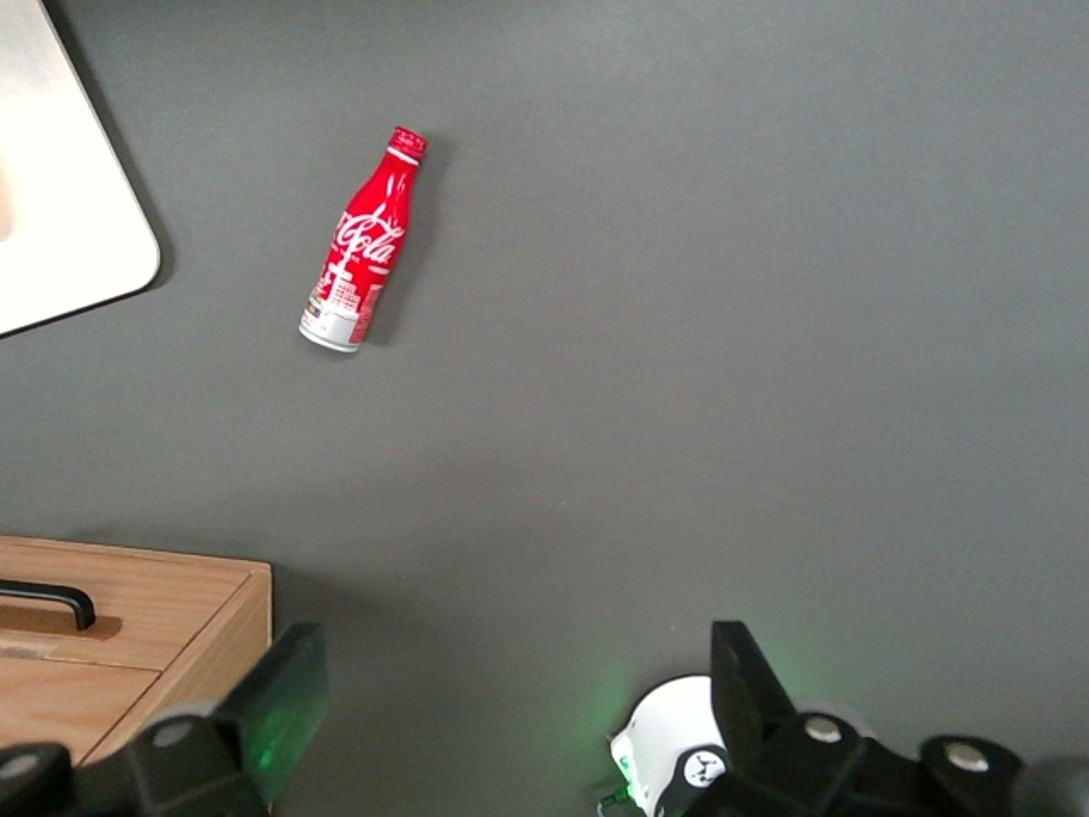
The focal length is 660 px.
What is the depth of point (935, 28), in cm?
52.9
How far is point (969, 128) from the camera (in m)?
0.552
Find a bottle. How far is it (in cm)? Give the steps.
Location: (359, 244)
Endpoints: (324, 345), (413, 132)
Span in pixels = sqrt((413 - 324)^2 + (345 - 132)^2) = 231 px
Physical span ≈ 18.7 cm
Depth = focal length * physical span / span in pixels = 660 * 18.7 / 231 = 53.4 cm
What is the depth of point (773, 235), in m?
0.574
